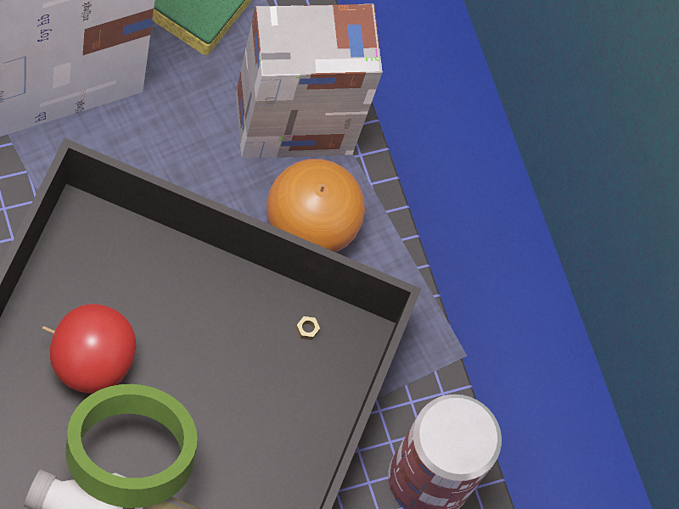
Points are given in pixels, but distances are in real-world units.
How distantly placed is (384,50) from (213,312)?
2.860 feet

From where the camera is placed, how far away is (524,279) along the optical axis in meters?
2.429

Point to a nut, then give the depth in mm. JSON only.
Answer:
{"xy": [304, 333], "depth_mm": 1695}

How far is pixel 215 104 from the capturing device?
1769mm

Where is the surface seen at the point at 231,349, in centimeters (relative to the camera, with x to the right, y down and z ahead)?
(-8.5, 7.5, 169.1)

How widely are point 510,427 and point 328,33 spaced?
839 mm

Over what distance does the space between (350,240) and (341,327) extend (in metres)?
0.071

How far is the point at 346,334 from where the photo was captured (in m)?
1.709

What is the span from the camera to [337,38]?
1.630 meters

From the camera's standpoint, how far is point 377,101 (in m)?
2.484

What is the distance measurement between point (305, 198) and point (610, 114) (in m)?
0.609

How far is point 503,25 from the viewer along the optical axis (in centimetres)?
243.6

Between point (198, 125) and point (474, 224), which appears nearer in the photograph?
point (198, 125)

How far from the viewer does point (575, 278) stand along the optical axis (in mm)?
2411

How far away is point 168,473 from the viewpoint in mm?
1556

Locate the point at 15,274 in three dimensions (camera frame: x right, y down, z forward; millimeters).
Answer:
(-251, 15, 1660)

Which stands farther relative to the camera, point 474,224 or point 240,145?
point 474,224

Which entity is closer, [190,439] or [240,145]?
[190,439]
